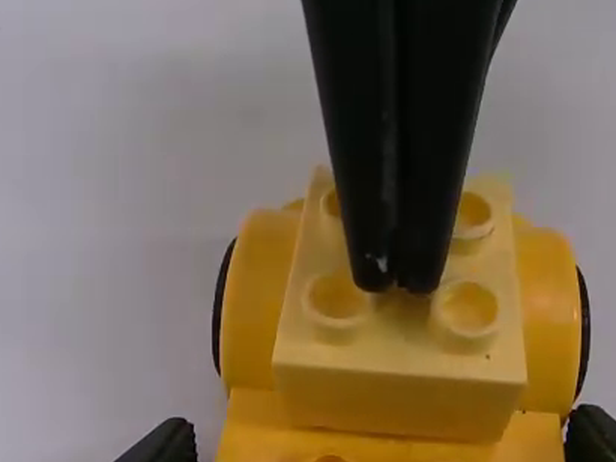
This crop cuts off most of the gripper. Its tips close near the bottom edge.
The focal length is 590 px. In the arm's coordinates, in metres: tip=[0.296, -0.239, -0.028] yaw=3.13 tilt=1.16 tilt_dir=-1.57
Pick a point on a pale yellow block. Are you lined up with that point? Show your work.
Pale yellow block: pixel (397, 370)
Going straight down, the gripper lands at: (375, 446)
Error right in the image ~ 0.004 m
Error up in the image ~ 0.000 m
Image right, in the arm's axes = (cos(yaw), sin(yaw)) = (cos(3.13), sin(3.13)) = (-1.000, 0.012)
Image up, in the arm's axes = (-sin(yaw), cos(yaw)) = (-0.012, -1.000)
Move = error right * image right + error up * image up = 0.004 * (-1.000, 0.012) + 0.000 * (-0.012, -1.000) = (-0.004, 0.000) m
Target = tip + move = (0.296, -0.239) + (-0.004, 0.000) = (0.292, -0.239) m
Length of the move = sqrt((-0.004)**2 + 0.000**2) = 0.004 m
Lined up (within 0.02 m)? 0.004 < 0.02, so yes
